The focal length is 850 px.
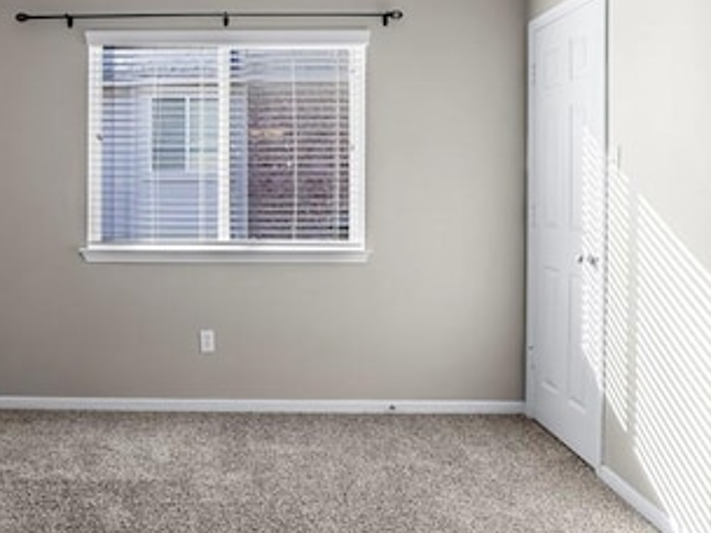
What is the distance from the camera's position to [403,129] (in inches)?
176

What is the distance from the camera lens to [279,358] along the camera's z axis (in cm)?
452

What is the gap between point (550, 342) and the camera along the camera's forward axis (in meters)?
4.30

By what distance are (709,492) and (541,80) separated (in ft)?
7.12

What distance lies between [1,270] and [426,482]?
2.43 metres

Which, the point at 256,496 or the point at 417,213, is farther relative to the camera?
the point at 417,213

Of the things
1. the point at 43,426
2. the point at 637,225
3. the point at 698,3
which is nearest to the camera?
the point at 698,3

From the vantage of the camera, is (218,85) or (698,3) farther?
(218,85)

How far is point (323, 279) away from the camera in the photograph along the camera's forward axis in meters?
4.50

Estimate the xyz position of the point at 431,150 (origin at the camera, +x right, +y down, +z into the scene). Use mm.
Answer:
(389, -613, 4501)

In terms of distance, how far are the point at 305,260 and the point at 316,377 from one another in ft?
2.03

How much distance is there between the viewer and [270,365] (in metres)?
4.52

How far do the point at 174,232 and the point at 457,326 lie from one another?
157cm

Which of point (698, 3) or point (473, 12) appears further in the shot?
point (473, 12)

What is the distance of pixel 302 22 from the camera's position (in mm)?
4380

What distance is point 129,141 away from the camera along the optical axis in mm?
4380

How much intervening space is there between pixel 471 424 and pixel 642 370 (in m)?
1.28

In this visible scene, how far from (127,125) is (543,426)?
2611 mm

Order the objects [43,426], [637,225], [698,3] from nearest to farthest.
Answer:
1. [698,3]
2. [637,225]
3. [43,426]

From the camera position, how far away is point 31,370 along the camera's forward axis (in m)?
4.40

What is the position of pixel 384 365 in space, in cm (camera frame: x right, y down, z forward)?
(14, 51, 457)

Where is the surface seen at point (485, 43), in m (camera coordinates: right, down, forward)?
(0.67, -1.18, 4.48)

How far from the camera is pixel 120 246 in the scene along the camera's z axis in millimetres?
4373
